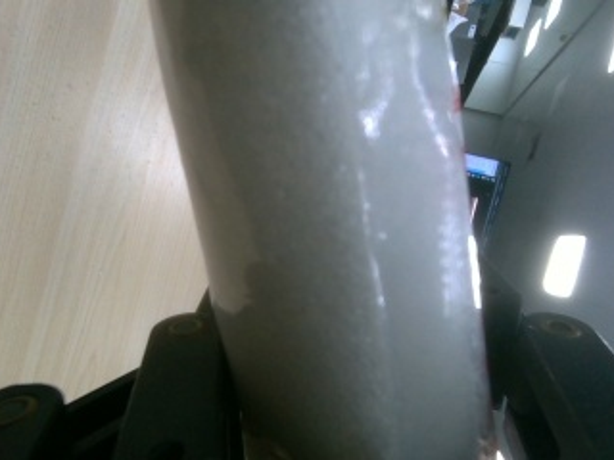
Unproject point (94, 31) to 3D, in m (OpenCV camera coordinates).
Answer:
(-0.118, -0.111, 0.231)

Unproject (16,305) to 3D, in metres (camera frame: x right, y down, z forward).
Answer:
(-0.160, 0.042, 0.228)

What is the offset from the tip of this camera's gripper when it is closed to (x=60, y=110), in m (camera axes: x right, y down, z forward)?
(-0.141, -0.071, 0.110)

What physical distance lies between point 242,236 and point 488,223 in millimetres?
4454

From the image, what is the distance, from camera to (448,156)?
62 mm

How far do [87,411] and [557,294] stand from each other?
3869 millimetres

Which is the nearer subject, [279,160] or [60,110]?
[279,160]

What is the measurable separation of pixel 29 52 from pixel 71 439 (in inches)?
7.88

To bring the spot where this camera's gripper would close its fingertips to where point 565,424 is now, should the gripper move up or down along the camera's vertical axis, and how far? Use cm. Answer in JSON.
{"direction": "down", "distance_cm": 1.9}

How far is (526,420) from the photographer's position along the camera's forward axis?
6.6cm

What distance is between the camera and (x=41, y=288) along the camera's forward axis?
24.2 cm

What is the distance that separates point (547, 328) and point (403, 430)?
3.0 cm

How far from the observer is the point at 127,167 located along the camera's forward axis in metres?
0.292

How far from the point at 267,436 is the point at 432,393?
1.05 inches

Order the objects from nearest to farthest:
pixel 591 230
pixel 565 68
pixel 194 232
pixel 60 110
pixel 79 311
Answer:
pixel 60 110 < pixel 79 311 < pixel 194 232 < pixel 591 230 < pixel 565 68

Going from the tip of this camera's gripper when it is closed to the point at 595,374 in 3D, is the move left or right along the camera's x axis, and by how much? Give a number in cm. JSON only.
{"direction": "right", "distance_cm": 3.2}

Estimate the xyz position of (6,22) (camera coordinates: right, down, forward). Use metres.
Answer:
(-0.132, -0.091, 0.182)

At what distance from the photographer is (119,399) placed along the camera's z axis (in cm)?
7.0

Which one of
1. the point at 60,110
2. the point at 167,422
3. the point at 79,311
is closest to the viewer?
the point at 167,422

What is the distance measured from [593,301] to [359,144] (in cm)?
359.8

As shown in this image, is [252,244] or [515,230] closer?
[252,244]

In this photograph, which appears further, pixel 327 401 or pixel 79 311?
pixel 79 311

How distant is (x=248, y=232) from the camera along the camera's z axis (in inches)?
2.37

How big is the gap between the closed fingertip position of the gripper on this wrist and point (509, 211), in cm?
450.2

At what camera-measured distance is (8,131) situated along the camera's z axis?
196 mm

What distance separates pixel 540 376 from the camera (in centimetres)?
6.1

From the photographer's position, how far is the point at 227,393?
0.212ft
